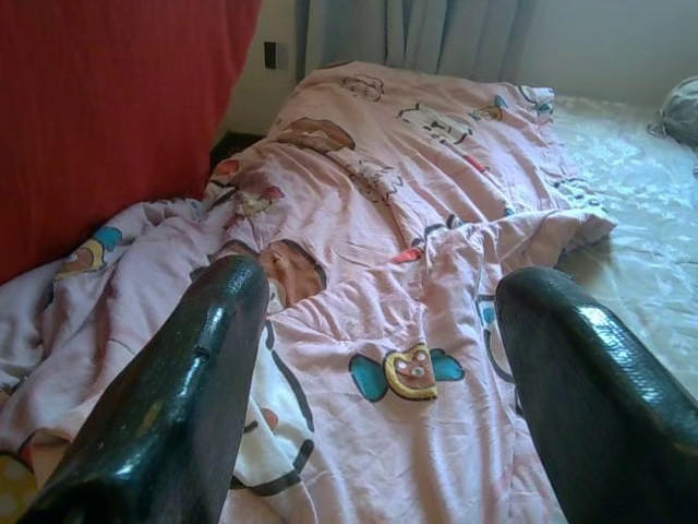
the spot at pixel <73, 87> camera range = 37.2 cm
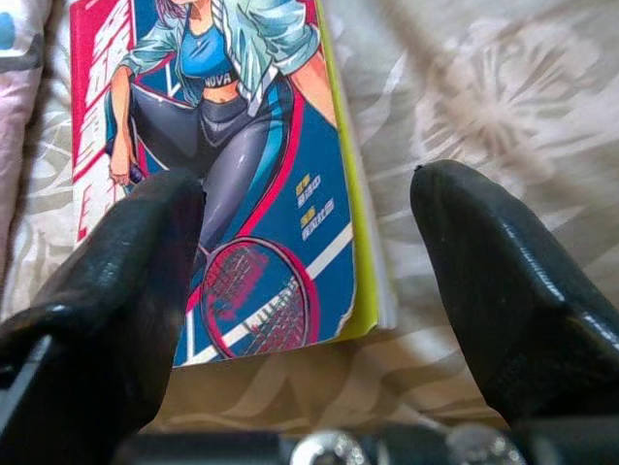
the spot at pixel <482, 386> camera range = 7.3 cm
